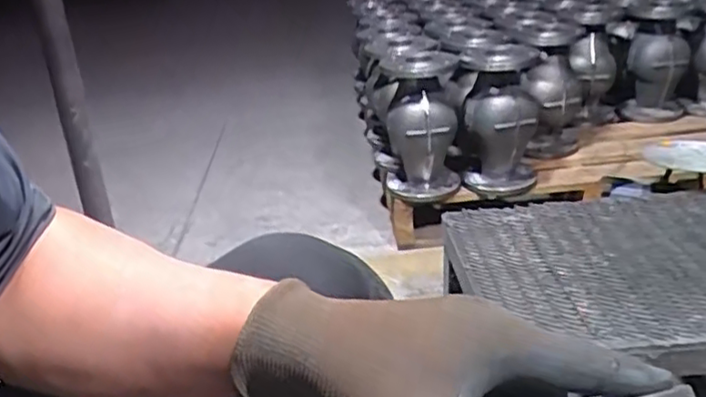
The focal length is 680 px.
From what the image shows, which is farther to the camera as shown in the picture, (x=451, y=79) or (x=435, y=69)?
(x=451, y=79)

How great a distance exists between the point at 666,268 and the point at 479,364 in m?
0.71

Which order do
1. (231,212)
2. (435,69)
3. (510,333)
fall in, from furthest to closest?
1. (231,212)
2. (435,69)
3. (510,333)

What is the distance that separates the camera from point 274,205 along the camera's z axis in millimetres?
1925

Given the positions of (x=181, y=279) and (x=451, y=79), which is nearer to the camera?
(x=181, y=279)

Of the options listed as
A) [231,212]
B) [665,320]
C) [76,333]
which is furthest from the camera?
[231,212]

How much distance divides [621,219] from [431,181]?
0.45 metres

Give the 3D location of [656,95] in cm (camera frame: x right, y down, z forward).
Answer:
(73.8, -25.1, 164.3)

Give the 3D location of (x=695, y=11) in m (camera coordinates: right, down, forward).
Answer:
(0.778, -0.425, 1.536)

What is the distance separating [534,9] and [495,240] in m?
0.78

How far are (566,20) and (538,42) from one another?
4.27 inches

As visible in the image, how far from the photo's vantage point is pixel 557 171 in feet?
4.72

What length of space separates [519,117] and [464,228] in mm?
314

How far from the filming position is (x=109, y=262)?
38.0cm

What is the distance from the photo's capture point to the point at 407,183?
4.596ft

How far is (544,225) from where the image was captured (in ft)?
3.47

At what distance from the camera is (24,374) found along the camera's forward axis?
1.244ft

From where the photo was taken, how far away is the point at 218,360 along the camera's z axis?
326 mm

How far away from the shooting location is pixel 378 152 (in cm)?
162.3

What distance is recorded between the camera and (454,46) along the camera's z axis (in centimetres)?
143.3

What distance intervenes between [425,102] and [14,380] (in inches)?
39.68

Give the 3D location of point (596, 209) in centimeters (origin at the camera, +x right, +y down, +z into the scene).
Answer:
(38.4, 1.8, 106.8)

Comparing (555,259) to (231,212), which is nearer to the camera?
(555,259)
